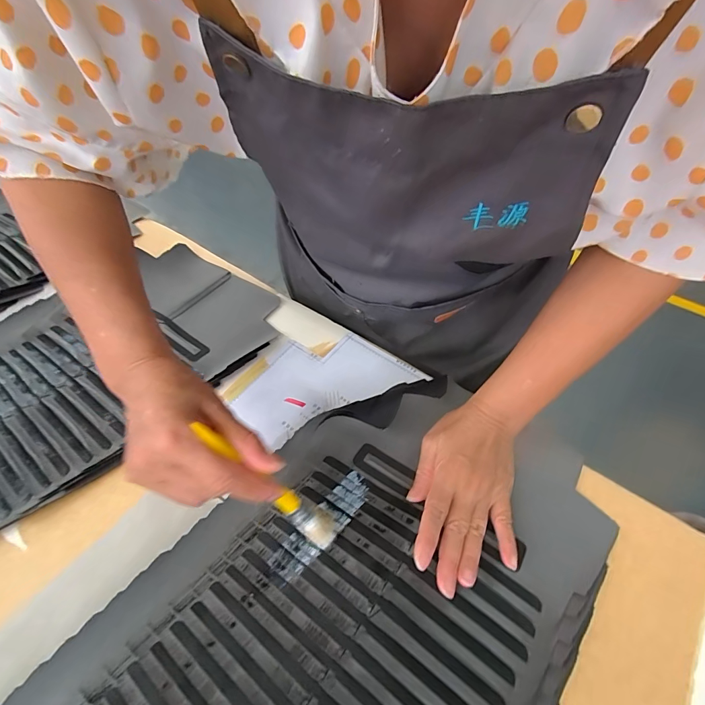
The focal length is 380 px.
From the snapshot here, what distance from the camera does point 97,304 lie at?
11.16 inches

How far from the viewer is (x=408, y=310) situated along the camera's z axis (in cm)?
44.9

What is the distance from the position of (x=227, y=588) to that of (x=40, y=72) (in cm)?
39.2

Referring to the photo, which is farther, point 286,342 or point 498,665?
point 286,342

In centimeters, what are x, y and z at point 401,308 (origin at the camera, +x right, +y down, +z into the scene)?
(5.8, -5.2, 44.7)

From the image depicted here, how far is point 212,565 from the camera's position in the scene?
0.336m

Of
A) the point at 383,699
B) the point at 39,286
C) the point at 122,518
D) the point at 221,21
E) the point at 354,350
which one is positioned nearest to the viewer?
the point at 221,21

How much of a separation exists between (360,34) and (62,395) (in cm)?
47.1

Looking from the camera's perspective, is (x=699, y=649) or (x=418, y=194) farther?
(x=699, y=649)

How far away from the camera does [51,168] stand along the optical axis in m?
0.279

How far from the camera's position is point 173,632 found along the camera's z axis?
0.306 metres

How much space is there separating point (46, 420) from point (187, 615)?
26.8 cm

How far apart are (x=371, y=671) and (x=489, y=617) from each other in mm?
104

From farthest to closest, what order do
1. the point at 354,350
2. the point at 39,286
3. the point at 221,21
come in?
the point at 39,286, the point at 354,350, the point at 221,21

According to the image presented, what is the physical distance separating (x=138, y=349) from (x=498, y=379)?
0.311 meters

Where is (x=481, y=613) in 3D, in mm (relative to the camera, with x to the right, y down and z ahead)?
(106, 215, 312)

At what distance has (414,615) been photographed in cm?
30.6

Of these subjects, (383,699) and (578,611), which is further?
(578,611)

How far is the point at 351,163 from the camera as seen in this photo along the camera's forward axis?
21.5 cm

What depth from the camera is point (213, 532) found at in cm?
34.8

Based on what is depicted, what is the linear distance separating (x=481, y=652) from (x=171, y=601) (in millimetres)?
256

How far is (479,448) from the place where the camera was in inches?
14.15

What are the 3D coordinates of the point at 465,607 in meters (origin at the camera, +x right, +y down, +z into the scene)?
(0.093, 0.211, 0.313)
